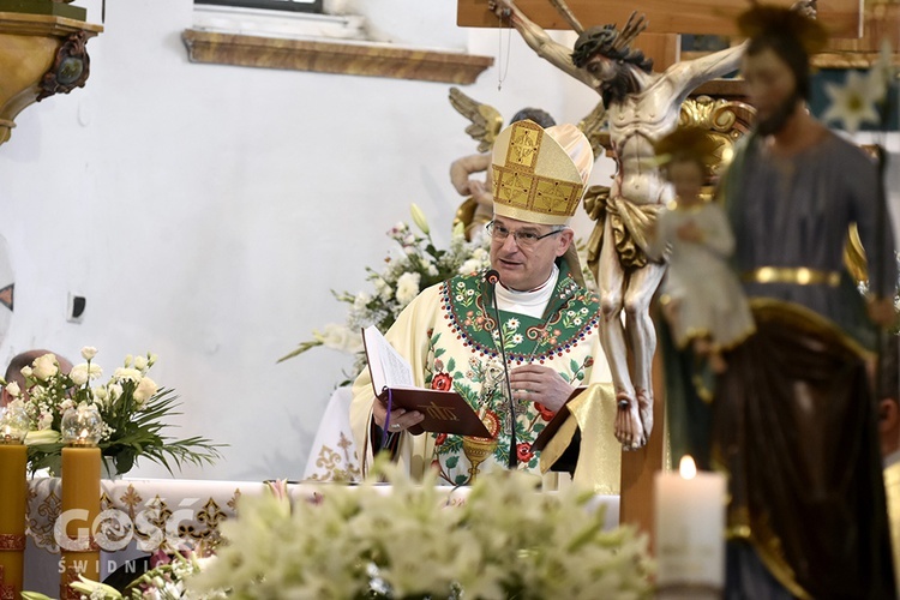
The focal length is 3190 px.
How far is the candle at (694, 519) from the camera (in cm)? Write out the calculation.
Endpoints: (689, 455), (689, 599)
Physical size ≈ 14.6 cm
Apparent size = 599 − 455 = 144 px
Depth = focal length × physical size / apparent size = 3190 × 14.6 / 144 = 323.4 cm
